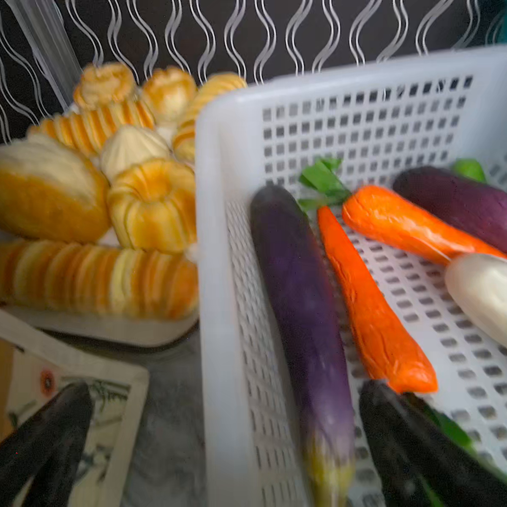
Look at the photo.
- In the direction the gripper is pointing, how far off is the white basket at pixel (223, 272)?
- Still 1.6 inches.
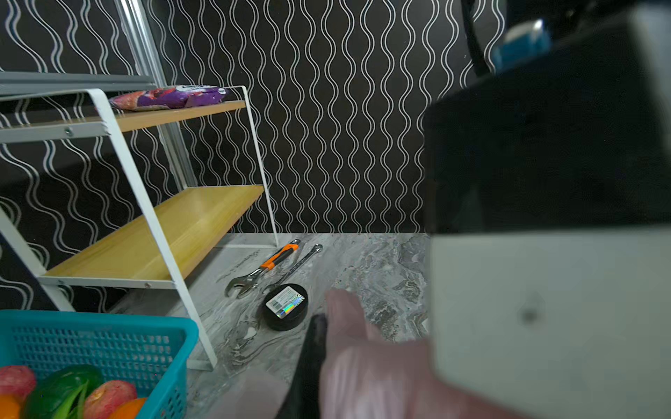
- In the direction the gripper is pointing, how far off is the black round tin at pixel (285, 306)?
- Still 8.9 inches.
